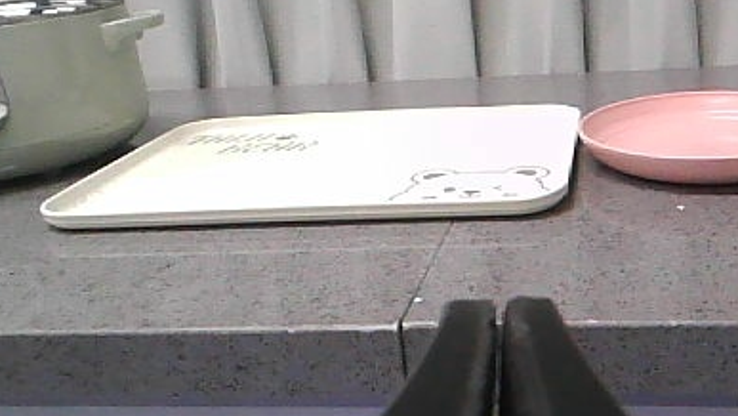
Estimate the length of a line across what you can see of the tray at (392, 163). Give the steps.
Real size ≈ 37.9 cm
Endpoints: (93, 174), (573, 157)
Size in the image = √((573 - 93)² + (174 - 157)²) = 480 px
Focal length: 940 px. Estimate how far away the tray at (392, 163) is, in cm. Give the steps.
Distance from the camera = focal length × real size / size in the image = 940 × 37.9 / 480 = 74.2 cm
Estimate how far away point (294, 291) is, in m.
0.54
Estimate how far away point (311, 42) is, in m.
1.14
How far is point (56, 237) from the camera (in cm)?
65.9
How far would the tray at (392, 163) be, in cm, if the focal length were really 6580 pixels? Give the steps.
Distance from the camera = focal length × real size / size in the image = 6580 × 37.9 / 480 = 519.5 cm
